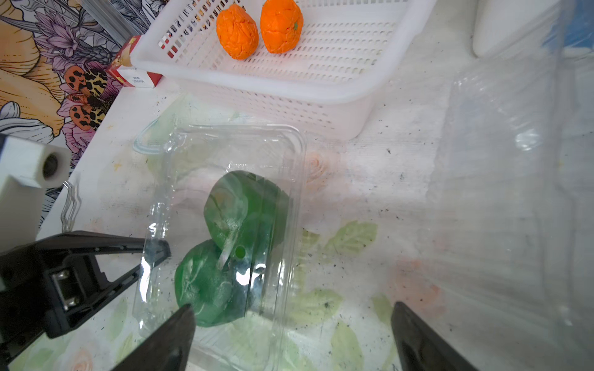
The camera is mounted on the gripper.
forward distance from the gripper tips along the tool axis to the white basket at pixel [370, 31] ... 0.29 metres.
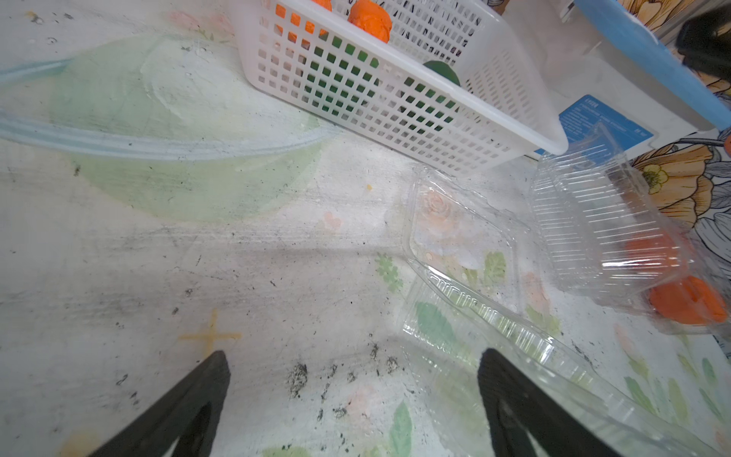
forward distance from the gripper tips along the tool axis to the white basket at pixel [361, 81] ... 0.18 metres.
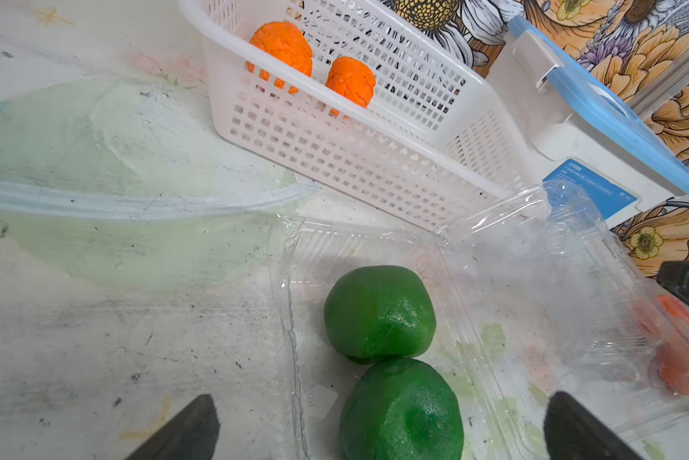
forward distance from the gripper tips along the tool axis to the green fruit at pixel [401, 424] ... 0.06 metres.
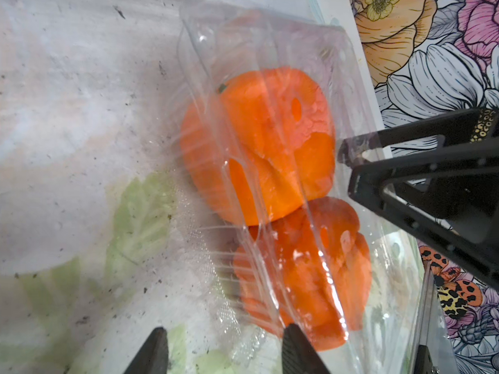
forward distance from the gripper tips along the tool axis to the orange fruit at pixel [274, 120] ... 0.07 metres.
